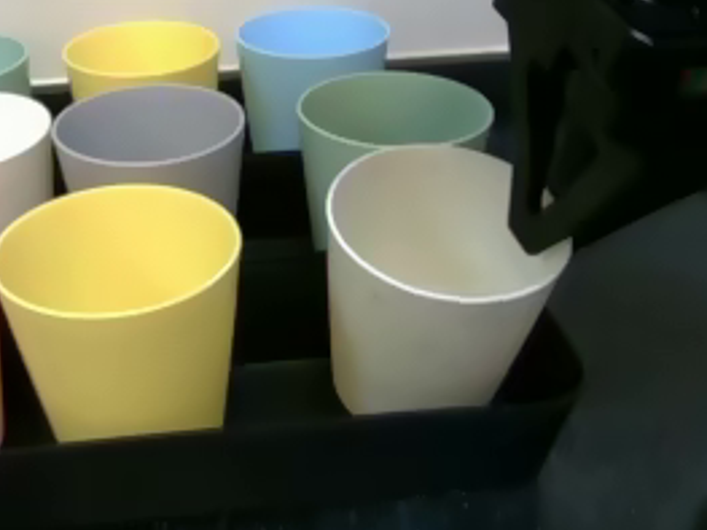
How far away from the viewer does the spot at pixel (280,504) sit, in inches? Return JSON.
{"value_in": 11.0}
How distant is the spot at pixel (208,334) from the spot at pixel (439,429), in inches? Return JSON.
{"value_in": 3.0}
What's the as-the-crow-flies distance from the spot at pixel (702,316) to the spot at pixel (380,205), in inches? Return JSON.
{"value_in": 6.7}
